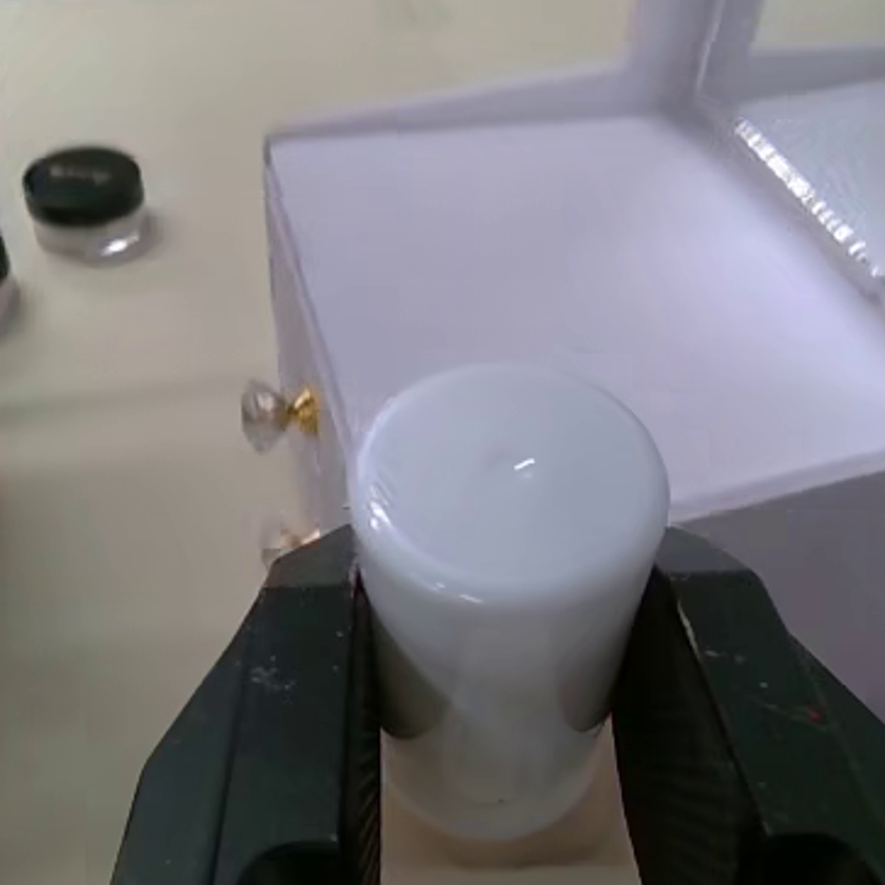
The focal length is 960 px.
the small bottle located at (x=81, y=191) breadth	5 centimetres.
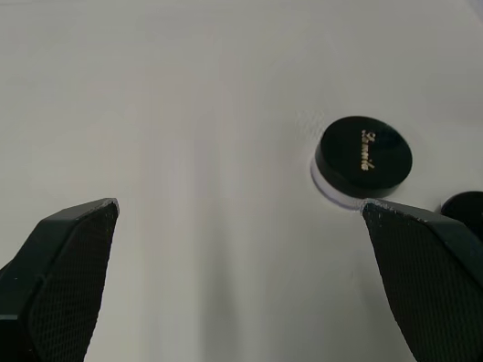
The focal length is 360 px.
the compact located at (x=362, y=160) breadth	6 centimetres.
